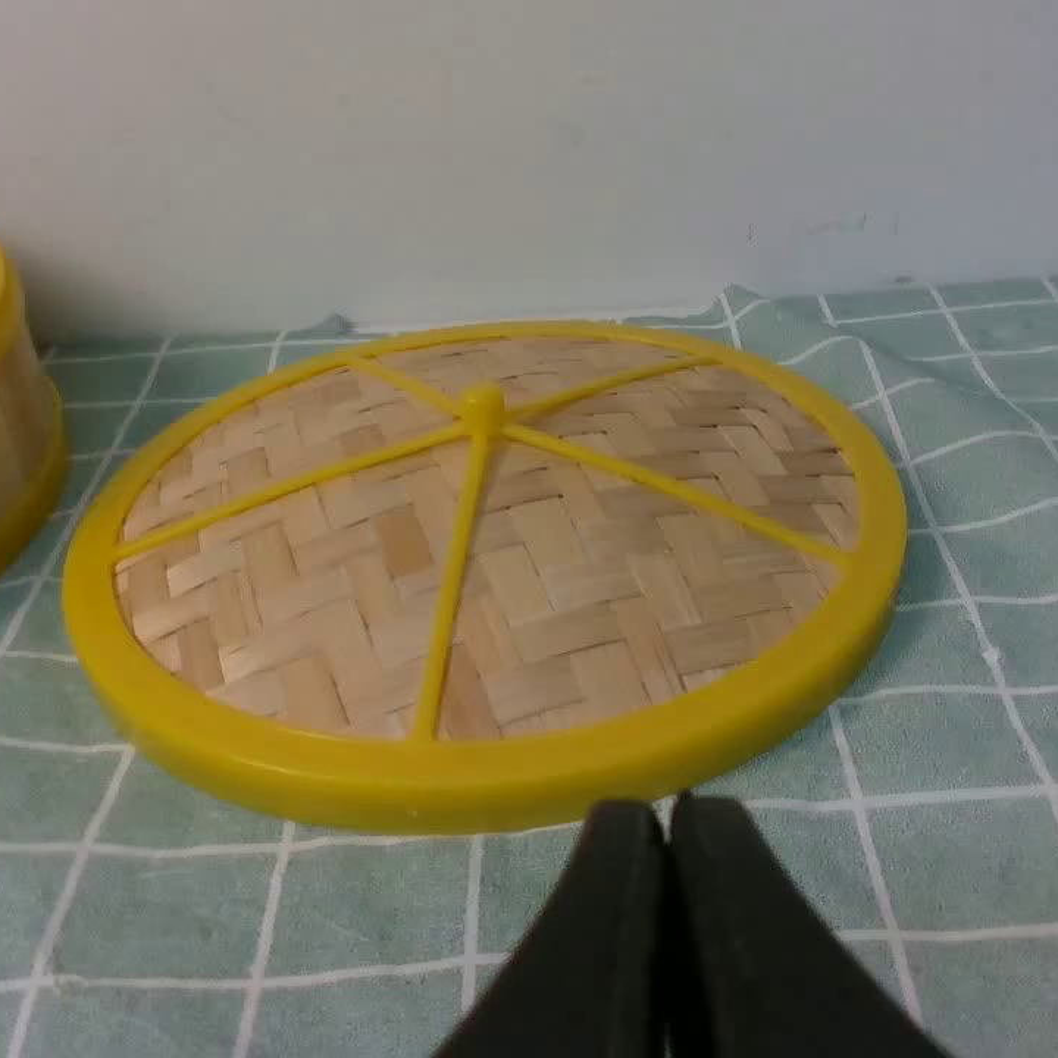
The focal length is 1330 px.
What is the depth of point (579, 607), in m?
0.356
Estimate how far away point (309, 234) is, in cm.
53.9
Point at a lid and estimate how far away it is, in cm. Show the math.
Pixel: (484, 559)
Opposite edges: (65, 621), (908, 536)
Size in pixels = √((908 - 65)² + (621 - 536)²) = 847 px
Physical size ≈ 24.0 cm
Distance from the camera = focal length × physical size / size in pixels = 1330 × 24.0 / 847 = 37.7 cm
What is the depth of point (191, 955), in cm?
29.9
